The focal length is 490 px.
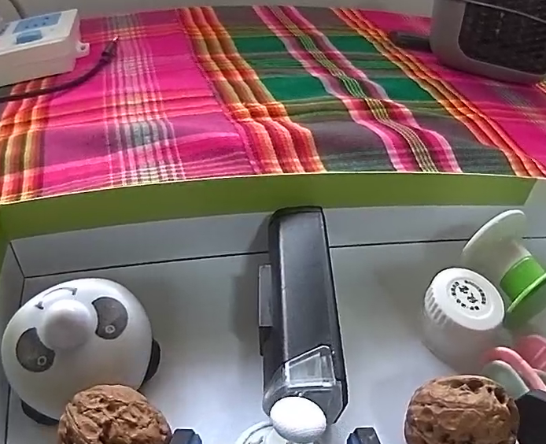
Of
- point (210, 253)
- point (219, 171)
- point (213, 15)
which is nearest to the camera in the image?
point (210, 253)

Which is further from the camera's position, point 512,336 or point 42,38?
point 42,38

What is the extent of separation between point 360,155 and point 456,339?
0.12 metres

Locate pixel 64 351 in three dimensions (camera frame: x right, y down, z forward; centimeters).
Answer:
(-5.7, 3.3, 11.9)

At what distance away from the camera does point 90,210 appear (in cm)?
14.9

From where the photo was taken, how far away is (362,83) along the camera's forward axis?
307 millimetres

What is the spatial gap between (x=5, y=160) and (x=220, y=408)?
0.17 meters

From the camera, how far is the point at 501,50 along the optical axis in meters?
0.34

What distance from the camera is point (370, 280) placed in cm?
17.4

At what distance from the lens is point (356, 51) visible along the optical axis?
0.36 m

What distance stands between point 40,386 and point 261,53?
279 millimetres

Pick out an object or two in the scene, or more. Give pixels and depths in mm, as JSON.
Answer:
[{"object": "power strip", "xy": [24, 55], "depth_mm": 277}, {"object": "white jar", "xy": [462, 308], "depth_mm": 144}, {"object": "panda toy", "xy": [77, 336], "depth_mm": 120}, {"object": "green spool", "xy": [525, 265], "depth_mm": 151}, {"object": "walnut", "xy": [112, 438], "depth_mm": 99}]

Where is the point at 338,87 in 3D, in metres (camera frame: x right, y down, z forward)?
(0.041, -0.087, 0.300)

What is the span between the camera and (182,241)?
16.5 cm

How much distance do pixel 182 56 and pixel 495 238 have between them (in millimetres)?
247

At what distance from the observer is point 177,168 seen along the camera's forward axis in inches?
8.52

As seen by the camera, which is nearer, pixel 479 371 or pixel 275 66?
pixel 479 371

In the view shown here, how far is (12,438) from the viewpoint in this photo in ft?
0.38
